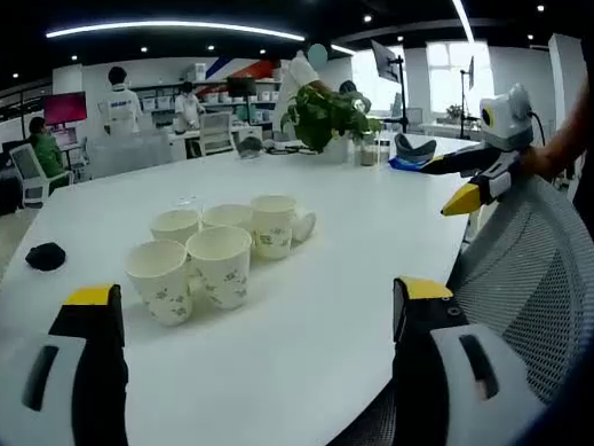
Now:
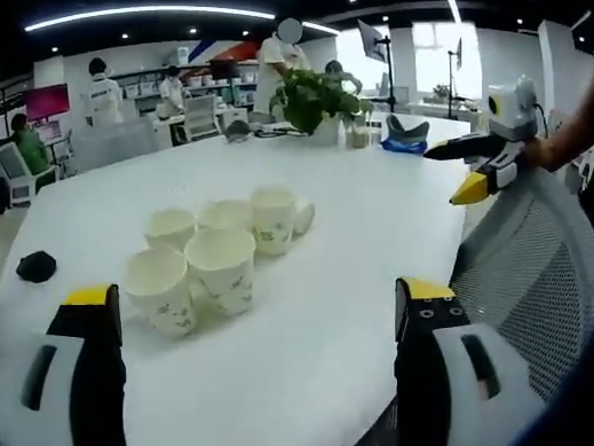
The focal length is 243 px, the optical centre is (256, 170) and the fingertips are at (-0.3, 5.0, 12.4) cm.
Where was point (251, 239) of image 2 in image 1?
[248, 237]
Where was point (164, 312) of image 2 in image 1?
[161, 297]
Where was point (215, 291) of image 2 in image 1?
[211, 283]
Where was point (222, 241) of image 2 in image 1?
[222, 238]
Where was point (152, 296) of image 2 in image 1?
[151, 279]
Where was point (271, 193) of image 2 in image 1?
[272, 199]
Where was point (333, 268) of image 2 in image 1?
[330, 273]
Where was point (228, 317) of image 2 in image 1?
[223, 310]
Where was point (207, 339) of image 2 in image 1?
[204, 330]
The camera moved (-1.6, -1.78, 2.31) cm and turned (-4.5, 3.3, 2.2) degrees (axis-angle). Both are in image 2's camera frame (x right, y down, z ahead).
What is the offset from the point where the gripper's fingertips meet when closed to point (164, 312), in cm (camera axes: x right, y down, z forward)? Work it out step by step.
Same point in image 1: (161, 297)
Lens distortion: too large to triangulate
Depth: about 18.4 cm
Right of the camera: about -8.5 cm
Down from the camera: about 13.0 cm
From the fingertips = (right, down, depth) - fingertips = (-8.5, 13.0, 18.4) - (-0.3, 5.0, 12.4) = (-8.2, 8.0, 6.0) cm
Is that point where the fingertips would close? no
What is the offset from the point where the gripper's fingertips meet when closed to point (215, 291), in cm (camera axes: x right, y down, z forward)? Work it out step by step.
Same point in image 1: (211, 283)
Lens distortion: too large to triangulate
Depth: about 21.7 cm
Right of the camera: about -4.0 cm
Down from the camera: about 12.0 cm
From the fingertips = (right, down, depth) - fingertips = (-4.0, 12.0, 21.7) - (-0.3, 5.0, 12.4) = (-3.7, 7.0, 9.3) cm
Is that point where the fingertips would close? no
